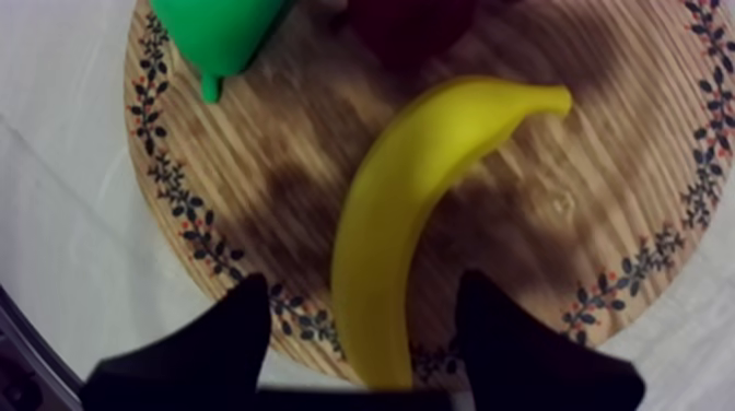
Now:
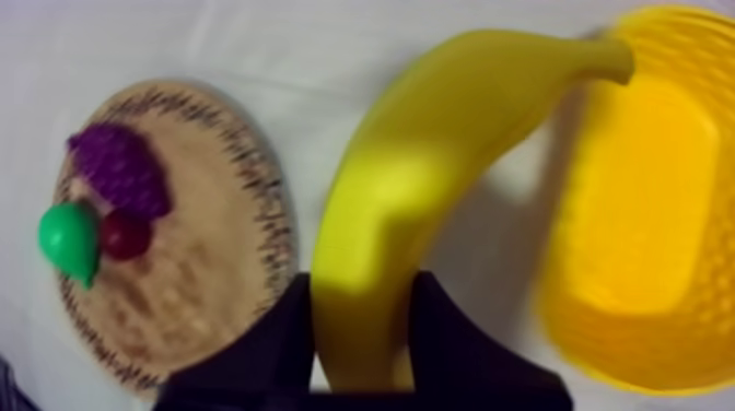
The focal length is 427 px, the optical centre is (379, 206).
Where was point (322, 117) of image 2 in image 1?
out of view
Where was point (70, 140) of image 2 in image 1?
out of view
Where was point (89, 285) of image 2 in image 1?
[217, 93]
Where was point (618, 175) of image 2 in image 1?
out of view
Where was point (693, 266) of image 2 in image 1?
out of view
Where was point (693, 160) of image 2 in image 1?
out of view
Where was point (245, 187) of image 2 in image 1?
[695, 31]
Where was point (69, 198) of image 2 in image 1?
out of view
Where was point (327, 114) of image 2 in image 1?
out of view
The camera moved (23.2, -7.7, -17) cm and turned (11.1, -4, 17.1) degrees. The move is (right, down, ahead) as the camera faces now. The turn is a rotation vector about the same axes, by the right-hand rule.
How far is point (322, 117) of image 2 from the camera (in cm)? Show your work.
Same point in image 1: out of view, so can't triangulate
Estimated depth ~ 31.7 cm
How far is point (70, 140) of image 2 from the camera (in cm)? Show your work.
Same point in image 1: out of view, so can't triangulate
Estimated depth ~ 32.3 cm
